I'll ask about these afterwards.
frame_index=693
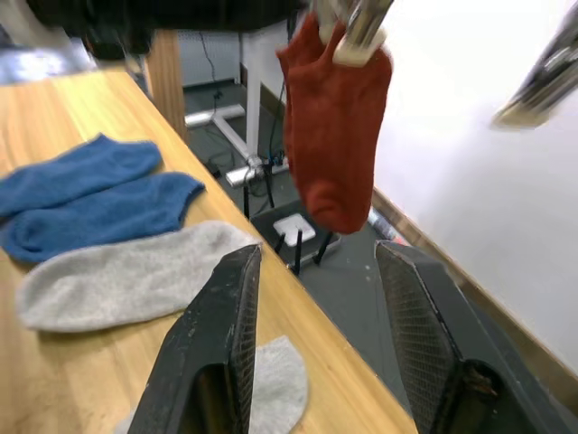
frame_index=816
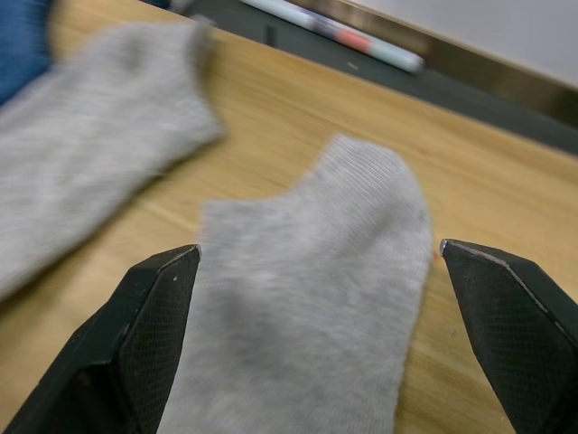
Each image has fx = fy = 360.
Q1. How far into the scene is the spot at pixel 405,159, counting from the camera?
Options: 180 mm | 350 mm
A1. 180 mm

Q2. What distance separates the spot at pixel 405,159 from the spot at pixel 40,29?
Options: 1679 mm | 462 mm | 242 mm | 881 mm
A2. 242 mm

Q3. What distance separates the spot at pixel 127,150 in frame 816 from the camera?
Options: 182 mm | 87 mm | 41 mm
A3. 182 mm

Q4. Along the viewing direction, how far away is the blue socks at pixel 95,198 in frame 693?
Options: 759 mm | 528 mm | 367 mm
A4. 367 mm

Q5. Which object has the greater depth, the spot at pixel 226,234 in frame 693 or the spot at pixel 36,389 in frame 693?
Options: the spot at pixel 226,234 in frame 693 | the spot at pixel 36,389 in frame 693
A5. the spot at pixel 226,234 in frame 693

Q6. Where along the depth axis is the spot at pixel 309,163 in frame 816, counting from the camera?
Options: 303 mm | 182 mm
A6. 182 mm

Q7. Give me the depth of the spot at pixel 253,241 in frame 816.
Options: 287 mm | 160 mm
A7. 160 mm

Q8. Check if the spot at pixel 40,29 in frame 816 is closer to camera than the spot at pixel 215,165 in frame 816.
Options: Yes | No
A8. No

